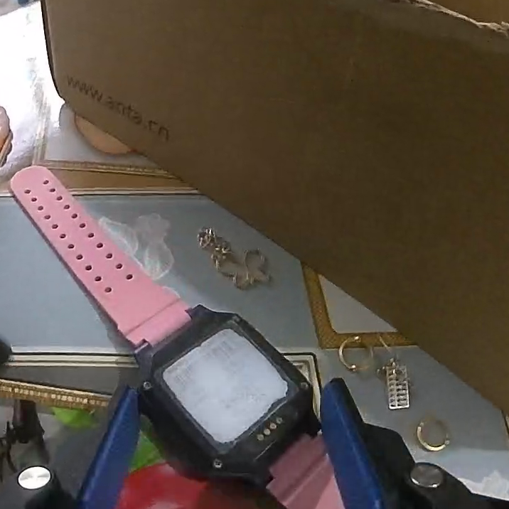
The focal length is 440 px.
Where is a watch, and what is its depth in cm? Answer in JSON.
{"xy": [229, 406], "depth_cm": 11.5}
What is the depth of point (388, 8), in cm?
8.0
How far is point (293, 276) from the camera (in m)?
0.162
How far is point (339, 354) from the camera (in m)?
0.144
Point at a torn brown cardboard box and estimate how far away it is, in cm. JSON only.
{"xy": [423, 124], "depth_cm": 9.6}
